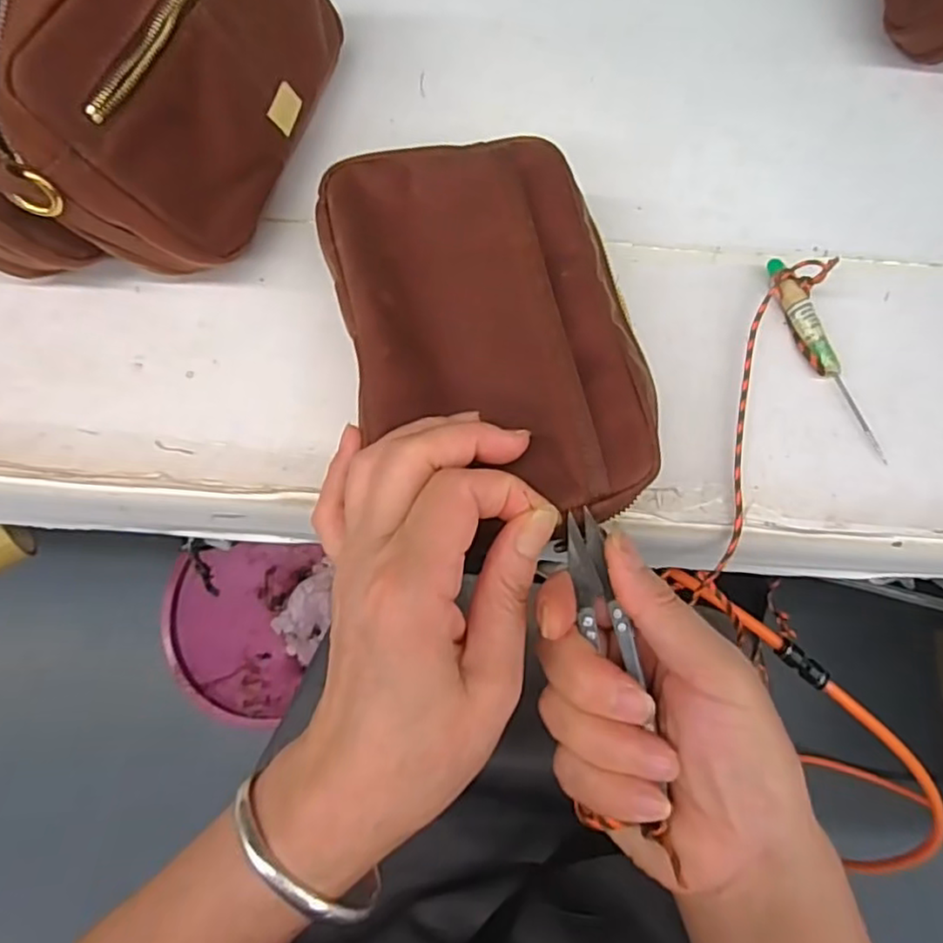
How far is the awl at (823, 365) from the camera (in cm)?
33.1
